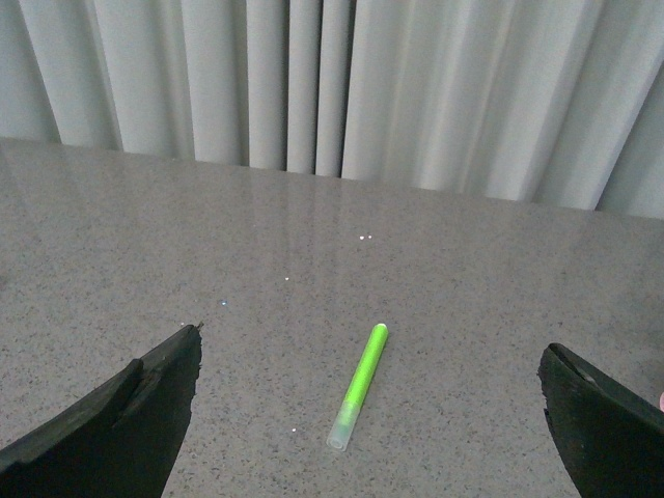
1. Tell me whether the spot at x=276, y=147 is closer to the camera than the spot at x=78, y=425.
no
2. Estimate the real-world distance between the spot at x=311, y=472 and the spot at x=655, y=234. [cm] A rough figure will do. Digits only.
61
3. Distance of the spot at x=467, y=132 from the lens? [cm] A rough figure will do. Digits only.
68
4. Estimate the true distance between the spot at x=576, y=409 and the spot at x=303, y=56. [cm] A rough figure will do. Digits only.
64
